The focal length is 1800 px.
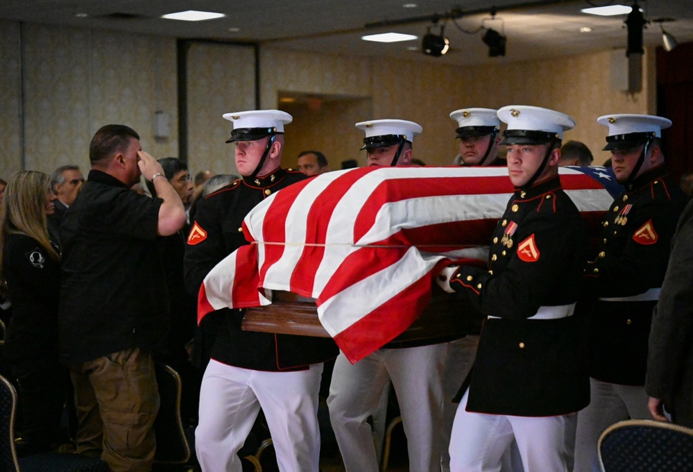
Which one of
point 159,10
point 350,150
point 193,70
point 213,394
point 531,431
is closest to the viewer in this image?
point 531,431

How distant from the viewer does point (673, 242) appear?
5.03m

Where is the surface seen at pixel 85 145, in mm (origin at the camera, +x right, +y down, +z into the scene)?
(-2912, -1011, 20067)

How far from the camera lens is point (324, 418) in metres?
9.05

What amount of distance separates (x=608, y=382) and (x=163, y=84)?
15.2 metres

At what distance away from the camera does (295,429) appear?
632 centimetres

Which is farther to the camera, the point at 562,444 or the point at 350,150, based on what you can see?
the point at 350,150

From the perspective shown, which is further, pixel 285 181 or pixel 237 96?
pixel 237 96

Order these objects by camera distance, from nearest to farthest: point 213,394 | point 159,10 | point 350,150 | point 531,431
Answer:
point 531,431, point 213,394, point 159,10, point 350,150

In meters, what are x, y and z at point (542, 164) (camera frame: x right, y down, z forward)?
(0.60, -0.22, 5.47)

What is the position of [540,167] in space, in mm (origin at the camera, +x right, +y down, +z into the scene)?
(590, -207, 5456)

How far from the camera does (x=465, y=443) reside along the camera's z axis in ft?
18.0

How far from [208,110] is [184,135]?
1.71 ft

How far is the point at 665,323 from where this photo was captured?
4.94 metres

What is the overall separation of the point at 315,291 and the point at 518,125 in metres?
0.80

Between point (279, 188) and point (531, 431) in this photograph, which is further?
point (279, 188)

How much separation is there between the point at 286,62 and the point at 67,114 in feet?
14.7

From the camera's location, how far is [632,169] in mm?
6405

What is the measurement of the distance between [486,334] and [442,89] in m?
21.7

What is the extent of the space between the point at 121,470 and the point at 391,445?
94.8 inches

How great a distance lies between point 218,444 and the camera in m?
6.40

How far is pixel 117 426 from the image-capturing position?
23.8ft

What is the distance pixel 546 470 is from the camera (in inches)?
210
